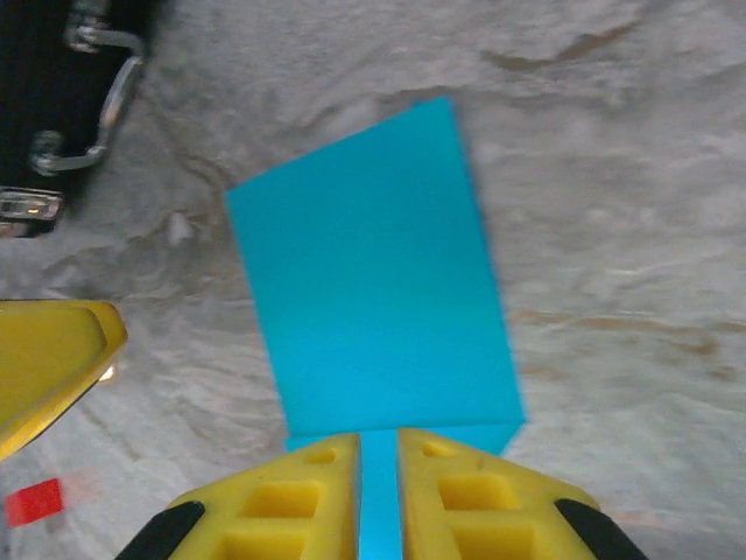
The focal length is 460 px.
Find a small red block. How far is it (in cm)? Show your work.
Position in the image: (33, 502)
Edges: (28, 486), (40, 519)
Size in pixels = √((40 − 28)² + (519 − 486)²) = 35 px
Real size ≈ 3.1 cm
Distance from the camera = focal length × real size / size in pixels = 460 × 3.1 / 35 = 40.7 cm
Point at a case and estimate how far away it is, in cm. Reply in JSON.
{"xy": [47, 93], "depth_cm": 25.6}
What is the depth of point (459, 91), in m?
0.141
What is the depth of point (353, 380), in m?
0.175
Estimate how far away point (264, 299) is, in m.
0.207
